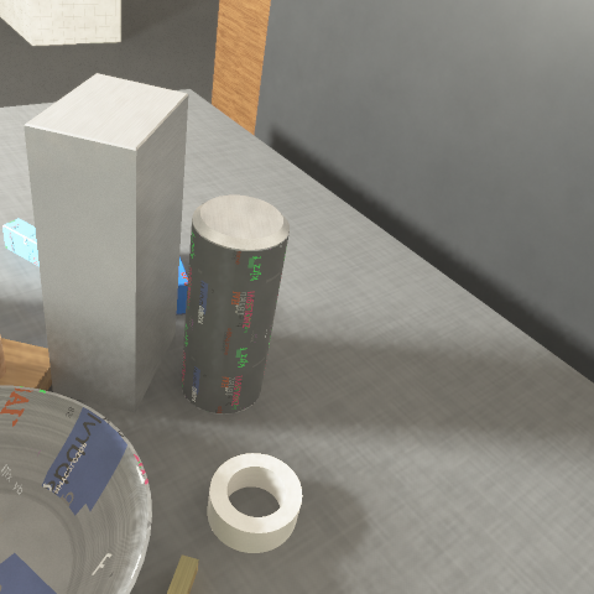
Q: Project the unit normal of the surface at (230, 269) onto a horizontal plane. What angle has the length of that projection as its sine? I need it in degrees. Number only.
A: 90
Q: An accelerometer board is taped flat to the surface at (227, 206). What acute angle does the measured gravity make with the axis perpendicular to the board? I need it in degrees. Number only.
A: 0
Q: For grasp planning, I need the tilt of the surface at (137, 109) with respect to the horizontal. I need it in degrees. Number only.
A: 0
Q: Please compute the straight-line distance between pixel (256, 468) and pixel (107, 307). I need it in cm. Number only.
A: 12
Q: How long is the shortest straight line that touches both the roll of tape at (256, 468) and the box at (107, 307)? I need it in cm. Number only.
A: 7
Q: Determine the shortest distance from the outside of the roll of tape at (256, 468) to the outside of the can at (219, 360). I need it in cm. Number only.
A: 4
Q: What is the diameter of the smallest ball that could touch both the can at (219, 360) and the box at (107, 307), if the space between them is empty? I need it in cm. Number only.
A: 2
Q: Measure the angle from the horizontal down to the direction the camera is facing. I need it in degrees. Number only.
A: 37
